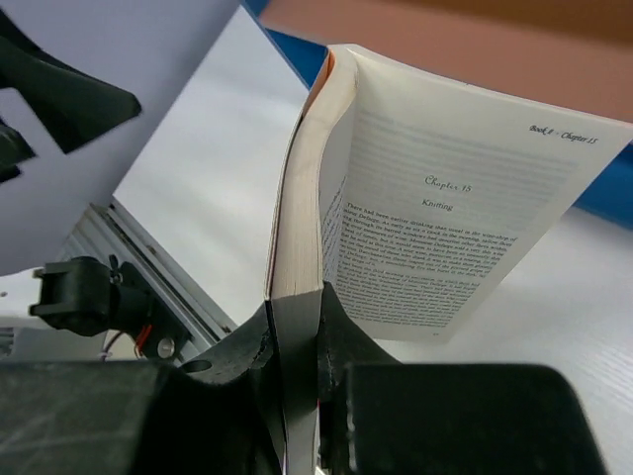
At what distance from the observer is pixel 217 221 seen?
0.565 meters

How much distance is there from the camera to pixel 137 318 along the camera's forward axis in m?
0.534

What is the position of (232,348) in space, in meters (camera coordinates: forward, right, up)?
(0.084, -0.018, -0.023)

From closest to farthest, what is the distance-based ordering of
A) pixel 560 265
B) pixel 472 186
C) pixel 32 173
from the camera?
pixel 472 186 < pixel 560 265 < pixel 32 173

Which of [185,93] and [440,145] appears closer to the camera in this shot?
[440,145]

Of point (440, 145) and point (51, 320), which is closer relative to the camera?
point (440, 145)

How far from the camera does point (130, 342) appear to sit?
0.569 meters

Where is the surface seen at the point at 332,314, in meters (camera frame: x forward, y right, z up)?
(0.104, 0.004, -0.020)

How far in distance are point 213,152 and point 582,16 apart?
0.494 m

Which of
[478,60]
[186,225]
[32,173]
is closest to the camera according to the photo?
[478,60]

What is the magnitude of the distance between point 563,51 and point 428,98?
169 mm

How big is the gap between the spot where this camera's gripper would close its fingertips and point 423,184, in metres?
0.076

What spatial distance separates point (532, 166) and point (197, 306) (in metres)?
0.461

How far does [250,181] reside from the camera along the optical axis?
0.556 meters

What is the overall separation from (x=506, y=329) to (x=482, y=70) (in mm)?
221

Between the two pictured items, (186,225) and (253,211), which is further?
(186,225)

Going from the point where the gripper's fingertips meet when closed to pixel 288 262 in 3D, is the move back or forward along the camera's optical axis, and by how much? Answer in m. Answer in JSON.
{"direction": "back", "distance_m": 0.055}

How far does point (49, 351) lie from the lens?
2.191ft

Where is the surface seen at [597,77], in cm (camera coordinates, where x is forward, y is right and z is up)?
(24.1, 17.5, 10.2)

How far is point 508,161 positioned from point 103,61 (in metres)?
0.678

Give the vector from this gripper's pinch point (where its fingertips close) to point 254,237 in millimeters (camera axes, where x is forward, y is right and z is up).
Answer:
(373, -80, 22)

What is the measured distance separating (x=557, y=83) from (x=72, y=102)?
316mm

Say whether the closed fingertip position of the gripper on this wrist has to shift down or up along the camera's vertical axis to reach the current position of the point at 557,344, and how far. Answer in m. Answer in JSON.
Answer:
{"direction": "down", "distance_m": 0.070}

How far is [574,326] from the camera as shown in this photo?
1.072 feet

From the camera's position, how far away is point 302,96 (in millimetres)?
555

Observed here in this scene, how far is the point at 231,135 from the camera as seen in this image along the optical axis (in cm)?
60.3

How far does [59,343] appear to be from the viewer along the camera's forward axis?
66.3 cm
